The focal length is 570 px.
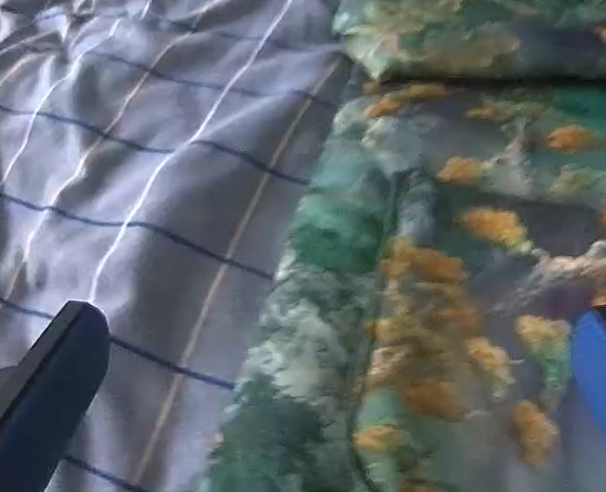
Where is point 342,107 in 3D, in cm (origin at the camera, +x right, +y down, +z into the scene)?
(2.0, -7.1, 28.5)

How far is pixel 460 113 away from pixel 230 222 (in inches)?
4.85

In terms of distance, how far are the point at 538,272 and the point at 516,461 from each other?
0.078m

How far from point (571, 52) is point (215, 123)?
196mm

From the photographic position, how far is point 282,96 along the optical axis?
0.294 metres

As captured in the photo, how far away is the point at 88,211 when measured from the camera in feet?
0.851

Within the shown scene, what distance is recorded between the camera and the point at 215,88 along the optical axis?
30.6 cm

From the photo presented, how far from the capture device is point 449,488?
0.543ft

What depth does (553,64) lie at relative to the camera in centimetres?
27.4

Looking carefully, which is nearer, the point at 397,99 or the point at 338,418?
the point at 338,418

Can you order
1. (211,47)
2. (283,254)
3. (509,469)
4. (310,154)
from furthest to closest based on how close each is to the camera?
(211,47)
(310,154)
(283,254)
(509,469)

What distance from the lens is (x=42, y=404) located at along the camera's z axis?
3.44 inches

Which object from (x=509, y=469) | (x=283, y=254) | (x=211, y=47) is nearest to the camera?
(x=509, y=469)

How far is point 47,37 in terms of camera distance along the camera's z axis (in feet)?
1.139

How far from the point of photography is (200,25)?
1.123ft

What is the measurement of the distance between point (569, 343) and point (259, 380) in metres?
0.114

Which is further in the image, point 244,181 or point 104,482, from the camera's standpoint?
point 244,181

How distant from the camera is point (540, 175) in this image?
241mm

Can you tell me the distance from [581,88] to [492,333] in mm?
165

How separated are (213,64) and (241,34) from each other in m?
0.034

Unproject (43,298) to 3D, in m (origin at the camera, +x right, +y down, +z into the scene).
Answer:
(-0.116, 0.027, 0.238)

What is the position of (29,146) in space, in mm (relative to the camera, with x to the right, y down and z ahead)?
(-151, -49, 285)

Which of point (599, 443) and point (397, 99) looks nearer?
point (599, 443)
